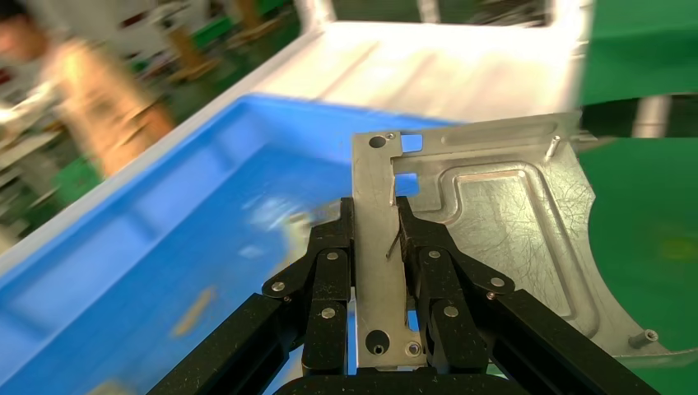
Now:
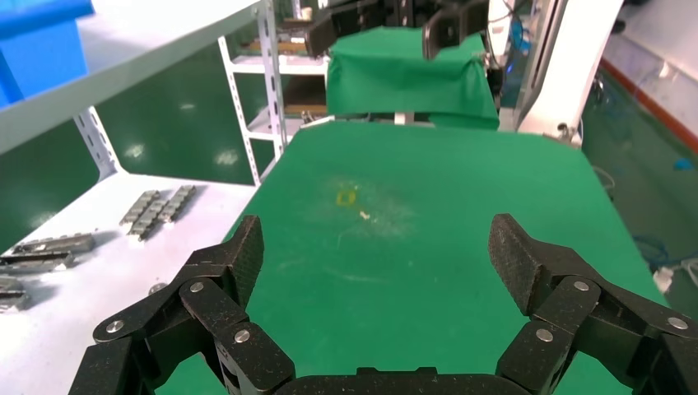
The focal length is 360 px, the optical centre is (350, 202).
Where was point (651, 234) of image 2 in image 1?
out of view
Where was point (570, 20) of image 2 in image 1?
out of view
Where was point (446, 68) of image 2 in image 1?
out of view
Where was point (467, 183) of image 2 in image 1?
out of view
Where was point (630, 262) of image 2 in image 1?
out of view
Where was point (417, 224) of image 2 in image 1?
out of view
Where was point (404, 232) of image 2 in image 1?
out of view
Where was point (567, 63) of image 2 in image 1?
out of view
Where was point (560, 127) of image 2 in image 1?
out of view
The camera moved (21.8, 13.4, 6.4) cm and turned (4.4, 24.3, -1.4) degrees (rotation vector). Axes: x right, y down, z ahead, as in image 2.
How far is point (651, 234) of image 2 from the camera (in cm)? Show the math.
Same point in image 1: out of view, so can't triangulate
Depth ≈ 192.2 cm
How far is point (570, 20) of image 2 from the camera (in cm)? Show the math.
Same point in image 1: out of view, so can't triangulate
Depth ≈ 164.0 cm
